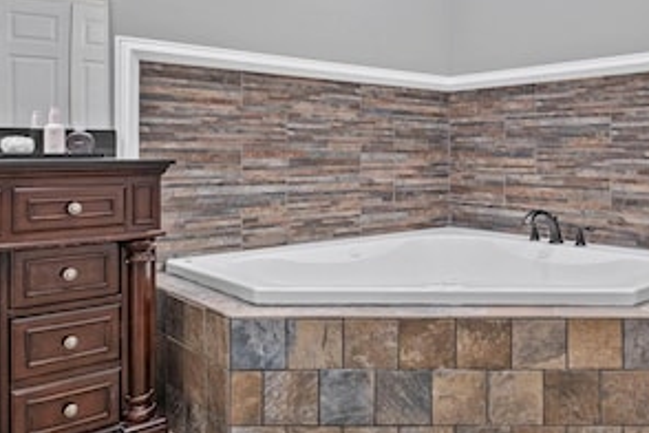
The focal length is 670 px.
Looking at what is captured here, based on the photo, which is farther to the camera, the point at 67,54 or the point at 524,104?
the point at 524,104

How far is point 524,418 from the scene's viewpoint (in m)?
1.91

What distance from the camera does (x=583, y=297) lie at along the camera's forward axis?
188cm

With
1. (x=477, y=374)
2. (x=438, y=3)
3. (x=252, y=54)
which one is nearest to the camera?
(x=477, y=374)

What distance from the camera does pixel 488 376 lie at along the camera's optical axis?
1.91m

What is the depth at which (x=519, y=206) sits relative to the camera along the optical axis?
3234 mm

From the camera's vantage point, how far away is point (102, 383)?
7.22 feet

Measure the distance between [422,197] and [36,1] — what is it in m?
1.93

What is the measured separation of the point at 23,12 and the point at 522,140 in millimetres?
2132

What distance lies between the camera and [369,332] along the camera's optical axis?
1.97m

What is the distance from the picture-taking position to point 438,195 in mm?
3592

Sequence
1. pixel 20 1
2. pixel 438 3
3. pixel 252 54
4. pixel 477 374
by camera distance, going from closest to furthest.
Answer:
pixel 477 374, pixel 20 1, pixel 252 54, pixel 438 3

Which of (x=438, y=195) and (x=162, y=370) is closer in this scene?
(x=162, y=370)

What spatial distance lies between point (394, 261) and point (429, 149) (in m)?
0.75

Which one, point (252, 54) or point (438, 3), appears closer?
point (252, 54)

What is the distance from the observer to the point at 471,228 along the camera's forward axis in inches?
138

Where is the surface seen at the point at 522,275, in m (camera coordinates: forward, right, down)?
(2.88, 0.88, 0.26)

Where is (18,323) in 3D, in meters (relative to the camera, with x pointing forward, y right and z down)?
(2.06, -0.81, 0.28)

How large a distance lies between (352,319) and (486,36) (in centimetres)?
204

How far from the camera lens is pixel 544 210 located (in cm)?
304

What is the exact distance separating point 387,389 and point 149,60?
1.60 metres

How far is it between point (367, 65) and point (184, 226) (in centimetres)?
121

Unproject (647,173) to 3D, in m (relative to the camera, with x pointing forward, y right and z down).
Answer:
(2.63, 1.37, -0.18)
